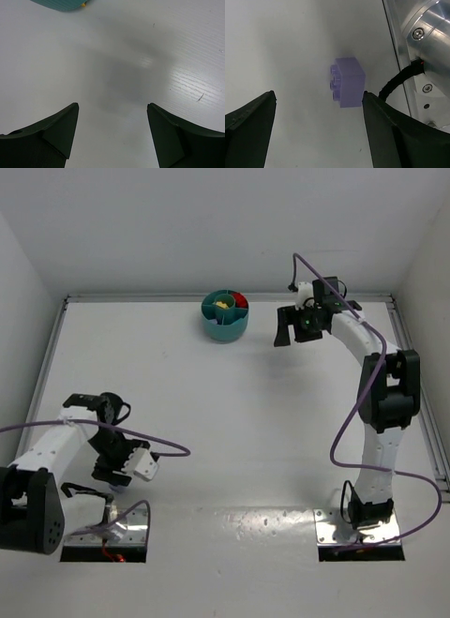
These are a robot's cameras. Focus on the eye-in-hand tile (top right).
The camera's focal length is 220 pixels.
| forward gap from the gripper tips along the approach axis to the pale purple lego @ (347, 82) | 2 centimeters |
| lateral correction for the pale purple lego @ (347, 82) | 2 centimeters right |
